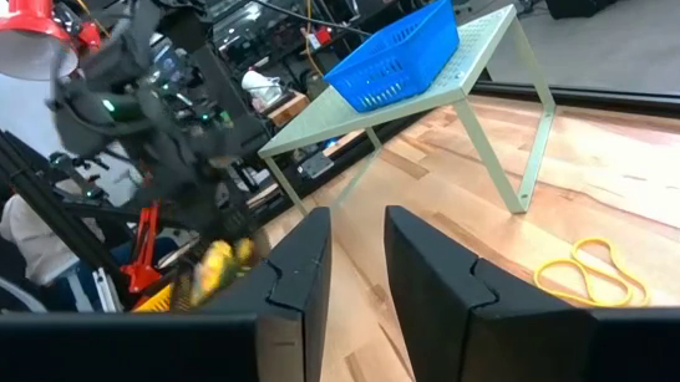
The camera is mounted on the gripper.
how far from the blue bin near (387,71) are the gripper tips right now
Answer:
32.3 centimeters
